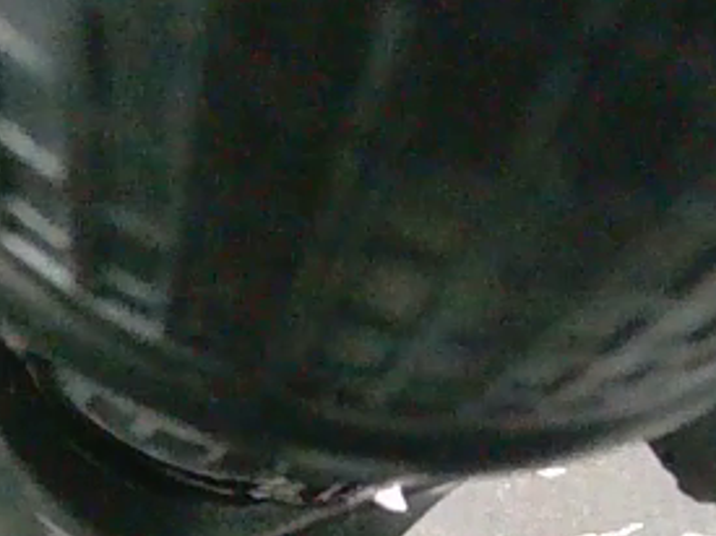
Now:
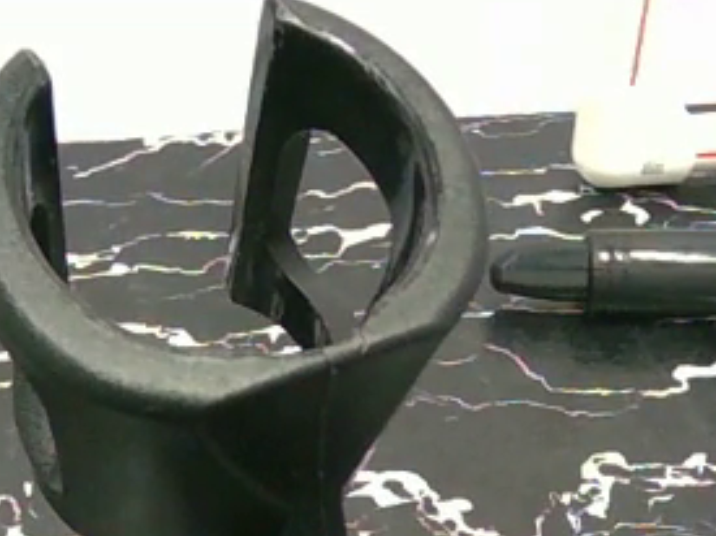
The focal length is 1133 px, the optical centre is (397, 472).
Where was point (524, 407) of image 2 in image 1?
hidden
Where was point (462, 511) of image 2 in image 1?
hidden
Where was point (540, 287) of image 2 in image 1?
hidden
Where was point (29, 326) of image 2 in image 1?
moved
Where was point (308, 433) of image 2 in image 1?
moved
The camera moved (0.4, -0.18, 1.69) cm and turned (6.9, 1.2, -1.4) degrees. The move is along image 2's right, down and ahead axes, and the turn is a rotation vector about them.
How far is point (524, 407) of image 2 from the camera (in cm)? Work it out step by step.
In image 1: hidden, so can't triangulate
Depth by eye ≈ 39.5 cm
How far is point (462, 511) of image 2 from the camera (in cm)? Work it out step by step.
In image 1: hidden, so can't triangulate
Depth by eye ≈ 35.8 cm
